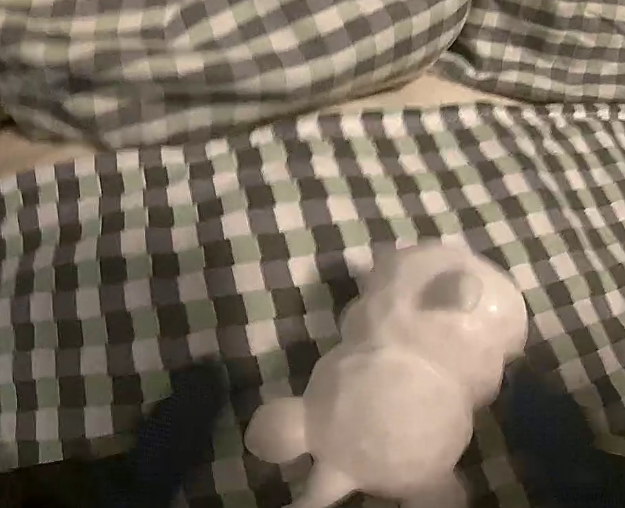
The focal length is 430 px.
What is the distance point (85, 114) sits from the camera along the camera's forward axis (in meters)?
0.15

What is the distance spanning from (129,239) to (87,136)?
0.06m

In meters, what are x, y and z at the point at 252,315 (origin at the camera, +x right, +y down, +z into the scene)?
(-0.019, 0.019, 0.130)

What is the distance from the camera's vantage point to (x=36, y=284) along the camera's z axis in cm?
13.0

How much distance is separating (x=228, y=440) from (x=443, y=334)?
0.216 ft

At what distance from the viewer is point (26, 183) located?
14.7cm

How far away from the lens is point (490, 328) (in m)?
0.09

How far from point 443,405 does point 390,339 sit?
1.9 centimetres

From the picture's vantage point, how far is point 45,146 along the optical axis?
169 mm

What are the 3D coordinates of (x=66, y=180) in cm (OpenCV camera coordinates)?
(-10.1, -2.9, 15.1)

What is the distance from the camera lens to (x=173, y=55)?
0.14 meters

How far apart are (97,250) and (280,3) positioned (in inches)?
4.55

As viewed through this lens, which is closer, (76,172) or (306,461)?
(306,461)

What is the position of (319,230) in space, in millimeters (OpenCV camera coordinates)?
(2, -8, 147)

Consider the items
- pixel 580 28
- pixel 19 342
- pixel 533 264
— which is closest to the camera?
pixel 19 342

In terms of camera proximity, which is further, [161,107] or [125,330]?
[161,107]

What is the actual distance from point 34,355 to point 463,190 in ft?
0.56

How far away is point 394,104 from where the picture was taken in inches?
7.33

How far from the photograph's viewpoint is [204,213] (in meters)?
0.15

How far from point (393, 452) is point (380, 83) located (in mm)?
154

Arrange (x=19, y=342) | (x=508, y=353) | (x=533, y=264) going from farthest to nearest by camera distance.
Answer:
(x=533, y=264)
(x=19, y=342)
(x=508, y=353)

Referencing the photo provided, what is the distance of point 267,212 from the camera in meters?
0.15
